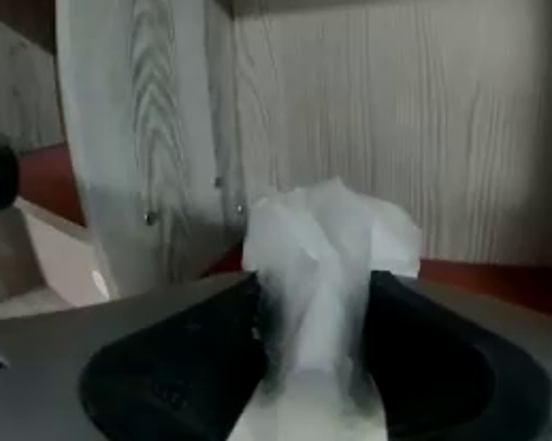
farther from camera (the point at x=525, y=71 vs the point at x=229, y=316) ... point at x=525, y=71
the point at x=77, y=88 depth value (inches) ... 5.4
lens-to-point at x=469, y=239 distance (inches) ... 7.8
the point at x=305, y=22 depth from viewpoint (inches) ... 7.2
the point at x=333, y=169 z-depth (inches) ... 8.8
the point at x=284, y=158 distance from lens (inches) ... 9.4
